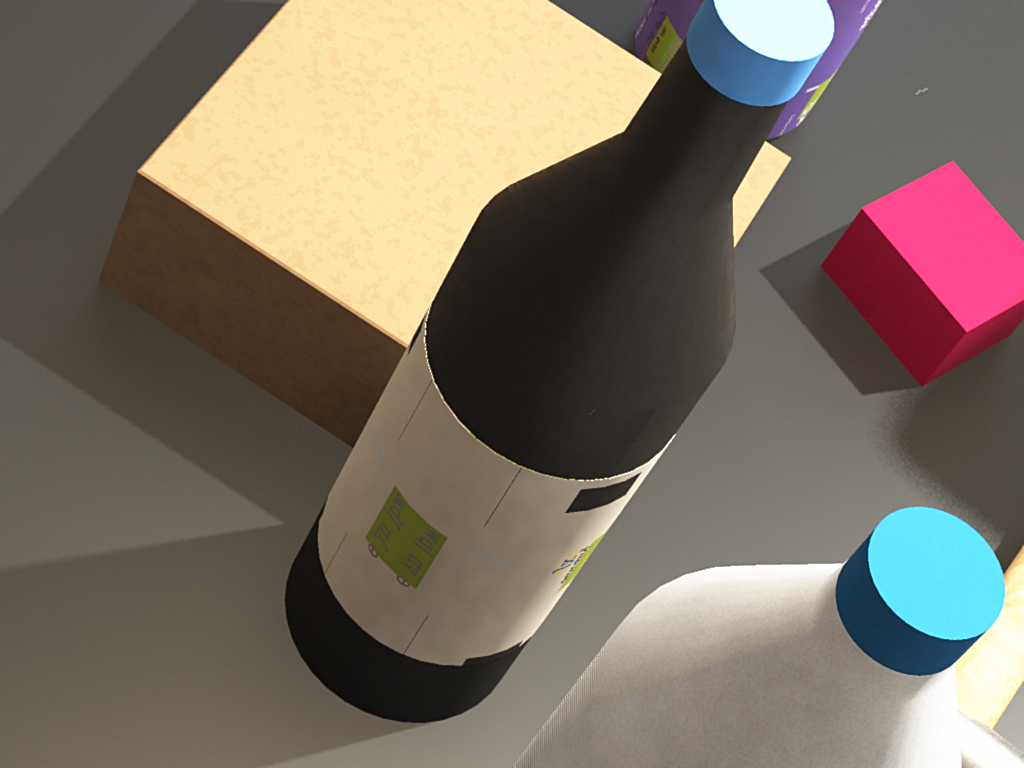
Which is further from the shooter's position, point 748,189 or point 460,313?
point 748,189

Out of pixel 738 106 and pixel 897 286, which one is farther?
pixel 897 286

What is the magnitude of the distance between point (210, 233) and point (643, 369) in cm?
20.8

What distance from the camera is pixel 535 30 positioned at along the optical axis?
0.937m

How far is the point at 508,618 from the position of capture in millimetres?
797

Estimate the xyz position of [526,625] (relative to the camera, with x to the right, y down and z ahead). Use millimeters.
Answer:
(4, 72, 811)

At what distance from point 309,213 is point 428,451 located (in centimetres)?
14.3

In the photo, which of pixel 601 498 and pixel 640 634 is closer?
pixel 640 634

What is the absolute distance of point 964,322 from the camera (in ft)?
3.164

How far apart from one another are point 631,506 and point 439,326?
20.9 cm

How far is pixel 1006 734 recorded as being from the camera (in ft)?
3.018

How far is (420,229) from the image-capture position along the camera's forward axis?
34.41 inches

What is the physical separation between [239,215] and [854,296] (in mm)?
256

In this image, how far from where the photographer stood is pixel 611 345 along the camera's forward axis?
0.691 meters

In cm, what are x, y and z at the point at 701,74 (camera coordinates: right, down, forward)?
(4.4, -7.2, 63.7)

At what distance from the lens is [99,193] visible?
3.015 feet

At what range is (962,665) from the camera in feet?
2.955
